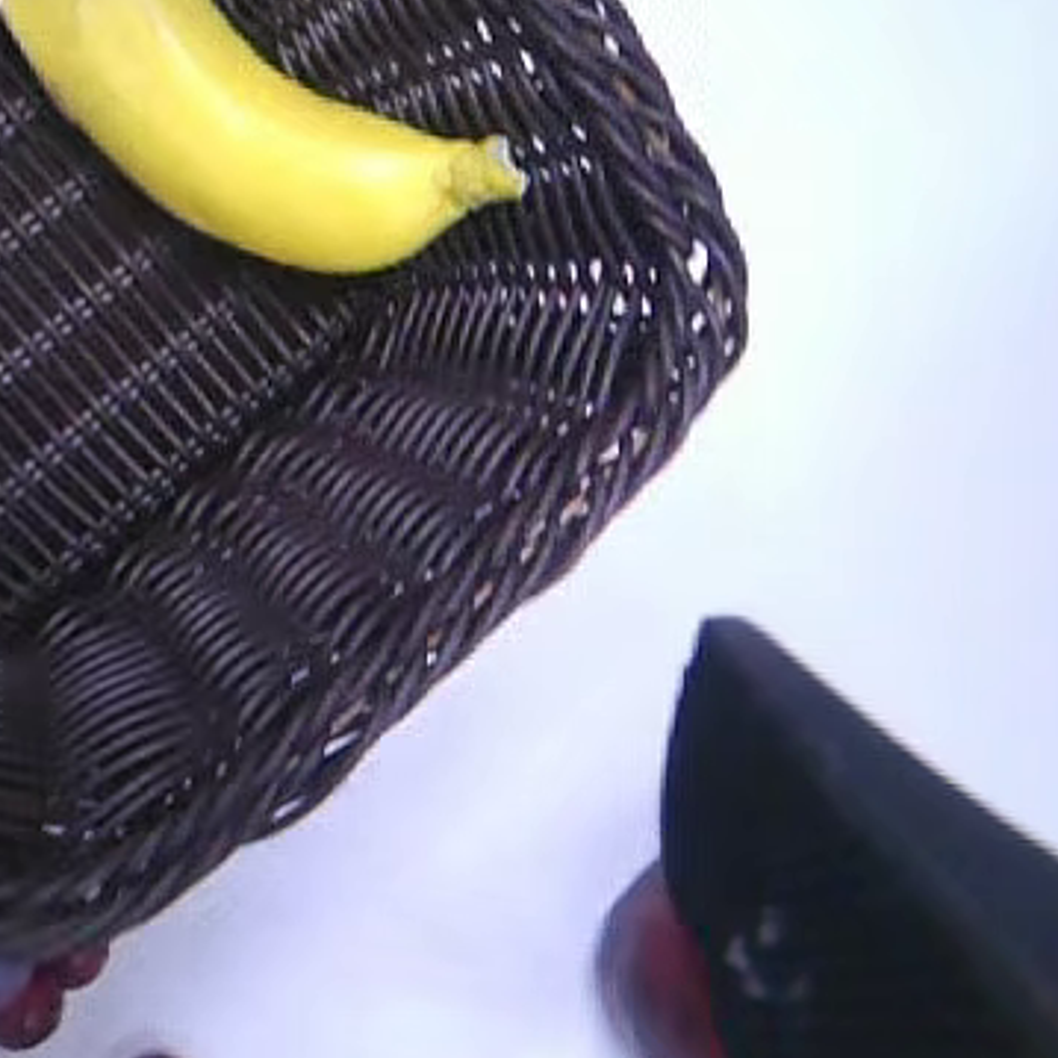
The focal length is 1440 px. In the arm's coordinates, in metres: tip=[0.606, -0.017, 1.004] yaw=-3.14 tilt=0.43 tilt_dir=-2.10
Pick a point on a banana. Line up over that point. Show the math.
Banana: at (305, 178)
Spot straight below the gripper: (108, 516)
Error right in the image ~ 0.032 m
Error up in the image ~ 0.065 m
Image right, in the arm's axes = (cos(yaw), sin(yaw)) = (cos(-3.14), sin(-3.14)) = (-1.000, -0.002)
Image up, in the arm's axes = (-sin(yaw), cos(yaw)) = (0.002, -1.000)
Move = error right * image right + error up * image up = 0.032 * (-1.000, -0.002) + 0.065 * (0.002, -1.000) = (-0.032, -0.065) m
Goal = tip + move = (0.606, -0.017) + (-0.032, -0.065) = (0.574, -0.082) m
Length of the move = sqrt((-0.032)**2 + (-0.065)**2) = 0.072 m
Already lined up (within 0.02 m)? 0.072 >= 0.02, so no
